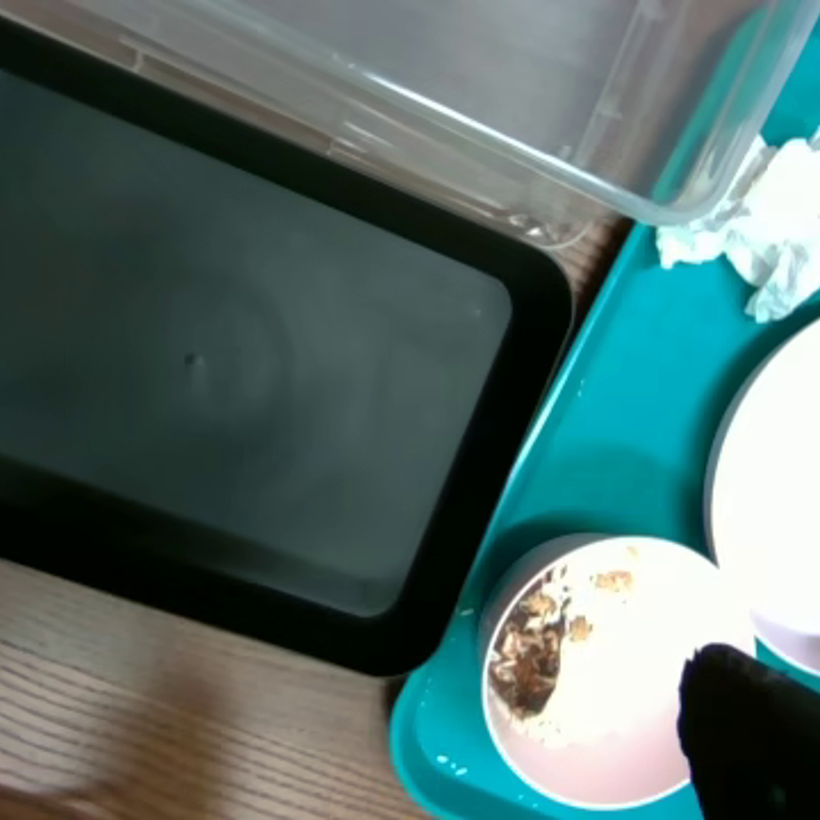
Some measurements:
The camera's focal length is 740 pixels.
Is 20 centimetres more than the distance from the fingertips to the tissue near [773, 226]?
No
